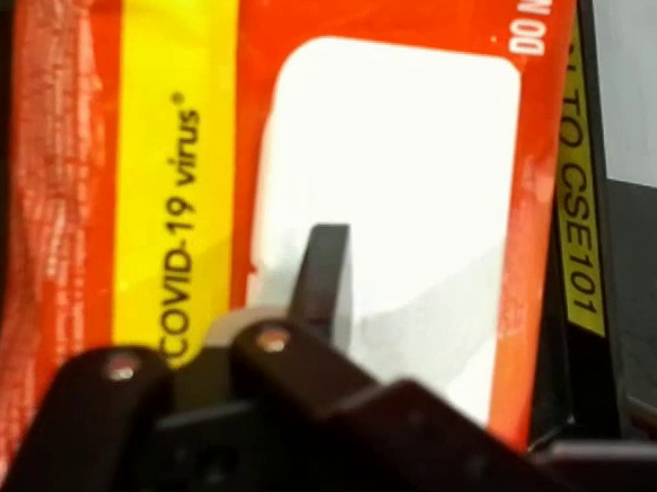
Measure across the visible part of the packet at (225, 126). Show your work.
Real size ≈ 12.4 cm
Edges: (15, 114), (557, 145)
Apparent size = √((557 − 15)² + (145 − 114)²) = 543 px
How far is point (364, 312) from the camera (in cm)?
17.5
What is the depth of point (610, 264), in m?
0.27
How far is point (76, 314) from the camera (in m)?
0.16
